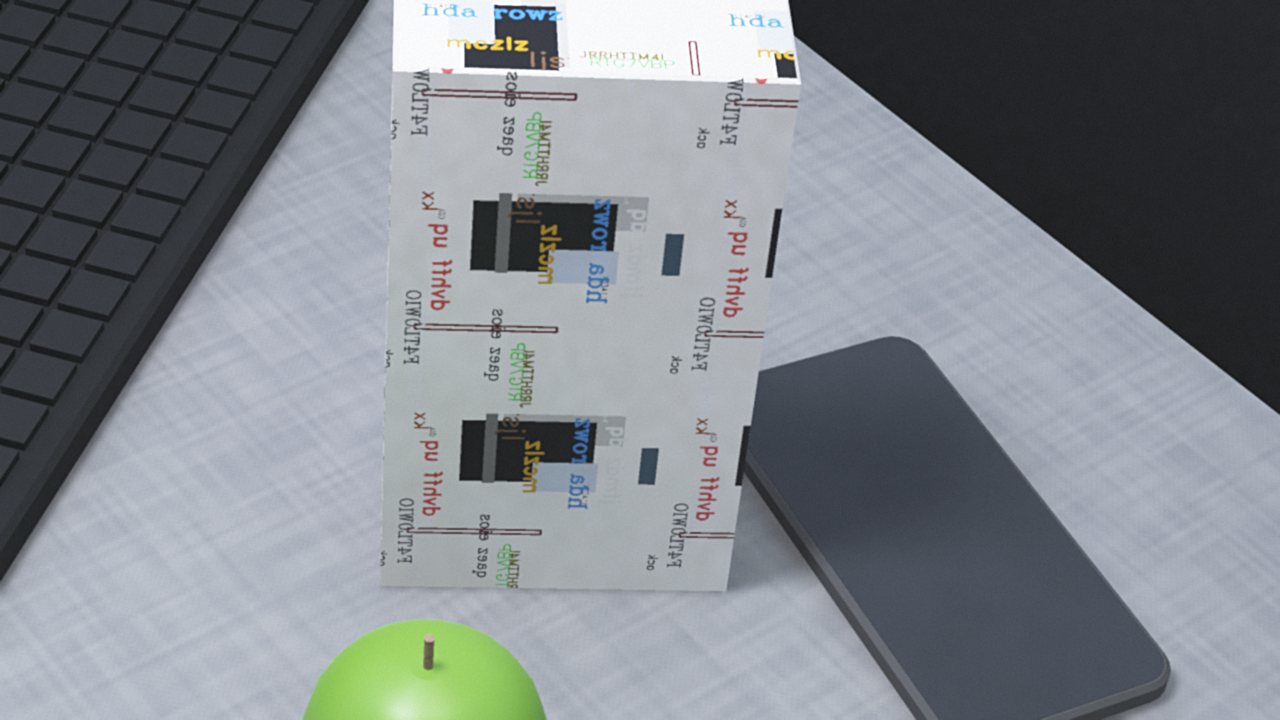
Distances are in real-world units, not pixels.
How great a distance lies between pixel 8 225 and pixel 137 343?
6.1 cm

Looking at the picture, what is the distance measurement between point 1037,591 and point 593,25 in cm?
21.7

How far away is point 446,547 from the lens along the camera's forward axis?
2.498ft

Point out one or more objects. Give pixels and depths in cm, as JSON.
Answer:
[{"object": "phone", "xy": [940, 544], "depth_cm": 78.9}]

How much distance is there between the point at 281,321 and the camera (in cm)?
84.8

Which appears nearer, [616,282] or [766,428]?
[616,282]

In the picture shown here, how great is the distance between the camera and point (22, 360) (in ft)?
2.630

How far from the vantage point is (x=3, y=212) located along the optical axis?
33.41 inches

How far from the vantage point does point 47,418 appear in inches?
31.08

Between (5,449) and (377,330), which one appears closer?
(5,449)

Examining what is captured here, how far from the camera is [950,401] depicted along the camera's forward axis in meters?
0.833

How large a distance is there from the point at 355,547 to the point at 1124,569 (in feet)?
0.714

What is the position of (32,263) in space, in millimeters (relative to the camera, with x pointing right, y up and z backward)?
(-180, 29, -833)

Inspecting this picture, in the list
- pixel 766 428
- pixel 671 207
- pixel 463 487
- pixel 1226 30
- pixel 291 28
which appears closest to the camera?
pixel 671 207

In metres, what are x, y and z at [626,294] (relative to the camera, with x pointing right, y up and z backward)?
(-0.003, 0.016, -0.703)

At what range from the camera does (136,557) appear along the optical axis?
2.533 feet

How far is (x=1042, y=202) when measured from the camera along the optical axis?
1392mm

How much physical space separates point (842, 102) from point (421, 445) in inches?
10.76
